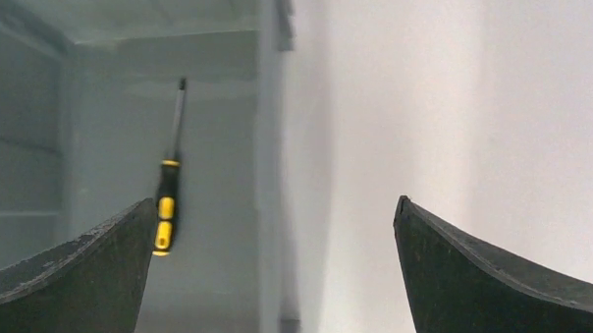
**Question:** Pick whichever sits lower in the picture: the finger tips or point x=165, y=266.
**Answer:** point x=165, y=266

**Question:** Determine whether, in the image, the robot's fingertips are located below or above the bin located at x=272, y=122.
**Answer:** below

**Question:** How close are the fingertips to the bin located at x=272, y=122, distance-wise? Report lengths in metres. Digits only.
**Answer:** 0.17

